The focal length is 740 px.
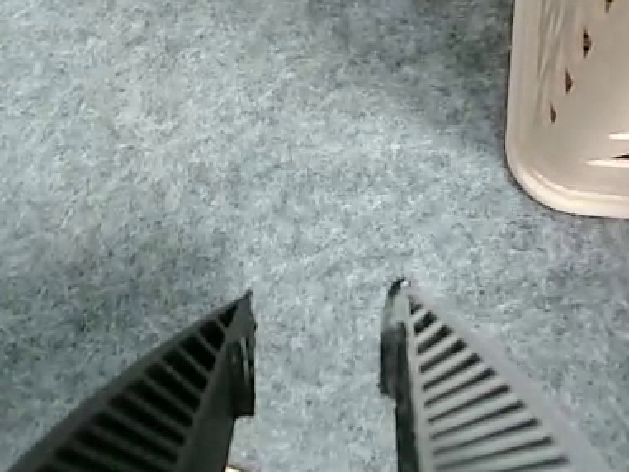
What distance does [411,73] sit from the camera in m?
0.21

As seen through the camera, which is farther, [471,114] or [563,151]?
[471,114]

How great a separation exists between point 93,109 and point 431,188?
100 mm

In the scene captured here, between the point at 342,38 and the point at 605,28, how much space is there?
97 millimetres

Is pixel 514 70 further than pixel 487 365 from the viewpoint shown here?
Yes

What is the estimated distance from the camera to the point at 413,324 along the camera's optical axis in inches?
4.74

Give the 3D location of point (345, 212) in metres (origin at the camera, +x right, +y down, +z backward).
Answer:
(0.008, -0.006, -0.199)

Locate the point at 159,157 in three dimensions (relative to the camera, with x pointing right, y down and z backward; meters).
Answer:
(-0.044, -0.022, -0.208)

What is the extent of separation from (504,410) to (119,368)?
4.71 inches

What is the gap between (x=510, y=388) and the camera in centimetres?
10.5

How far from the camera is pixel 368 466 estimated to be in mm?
182

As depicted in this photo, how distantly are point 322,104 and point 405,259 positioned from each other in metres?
0.05

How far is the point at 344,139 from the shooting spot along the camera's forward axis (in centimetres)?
20.4

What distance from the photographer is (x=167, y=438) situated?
0.10 m

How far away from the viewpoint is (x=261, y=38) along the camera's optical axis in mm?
215

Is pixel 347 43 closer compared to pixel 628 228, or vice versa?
pixel 628 228

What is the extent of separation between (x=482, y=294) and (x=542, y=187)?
0.03 m

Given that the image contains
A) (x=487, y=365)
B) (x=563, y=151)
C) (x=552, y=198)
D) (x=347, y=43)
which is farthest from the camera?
(x=347, y=43)

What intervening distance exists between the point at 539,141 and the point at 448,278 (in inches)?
1.60

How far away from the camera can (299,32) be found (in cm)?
21.5

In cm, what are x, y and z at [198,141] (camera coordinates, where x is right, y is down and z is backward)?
(-3.3, -2.7, -20.8)

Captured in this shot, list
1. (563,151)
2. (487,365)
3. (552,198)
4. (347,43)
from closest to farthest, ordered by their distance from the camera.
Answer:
(487,365), (563,151), (552,198), (347,43)

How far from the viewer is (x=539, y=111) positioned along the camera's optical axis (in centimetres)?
18.1
